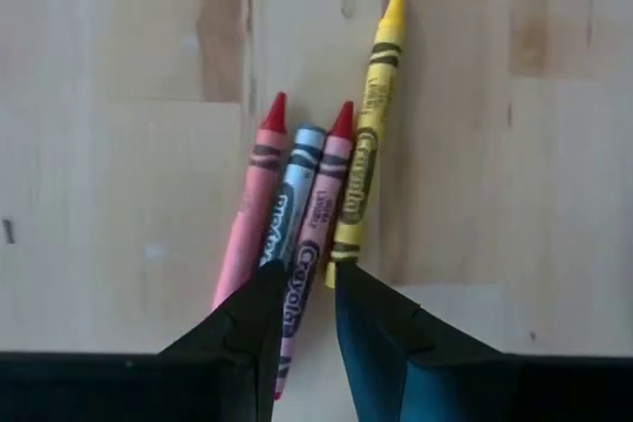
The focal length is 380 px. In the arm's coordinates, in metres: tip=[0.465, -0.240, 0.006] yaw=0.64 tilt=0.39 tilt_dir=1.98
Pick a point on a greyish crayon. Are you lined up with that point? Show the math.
Greyish crayon: at (291, 199)
Where the gripper would land: (310, 279)
Error right in the picture: about -0.005 m
Error up in the picture: about 0.024 m
Picture right, in the arm's axes = (cos(yaw), sin(yaw)) = (cos(0.64), sin(0.64)) = (0.802, 0.597)
Picture up, in the arm's axes = (-sin(yaw), cos(yaw)) = (-0.597, 0.802)
Move = error right * picture right + error up * picture up = -0.005 * (0.802, 0.597) + 0.024 * (-0.597, 0.802) = (-0.018, 0.016) m
Target = tip + move = (0.465, -0.240) + (-0.018, 0.016) = (0.447, -0.224) m
Distance to move = sqrt((-0.018)^2 + 0.016^2) = 0.024 m
Lined up (within 0.02 m)? 0.024 >= 0.02, so no
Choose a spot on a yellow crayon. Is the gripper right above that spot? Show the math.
Yellow crayon: at (389, 34)
Where the gripper would land: (310, 279)
Error right in the picture: about 0.025 m
Error up in the picture: about 0.074 m
Picture right, in the arm's axes = (cos(yaw), sin(yaw)) = (cos(0.64), sin(0.64)) = (0.802, 0.597)
Picture up, in the arm's axes = (-sin(yaw), cos(yaw)) = (-0.597, 0.802)
Move = error right * picture right + error up * picture up = 0.025 * (0.802, 0.597) + 0.074 * (-0.597, 0.802) = (-0.024, 0.074) m
Target = tip + move = (0.465, -0.240) + (-0.024, 0.074) = (0.441, -0.166) m
Distance to move = sqrt((-0.024)^2 + 0.074^2) = 0.078 m
Lined up (within 0.02 m)? 0.078 >= 0.02, so no
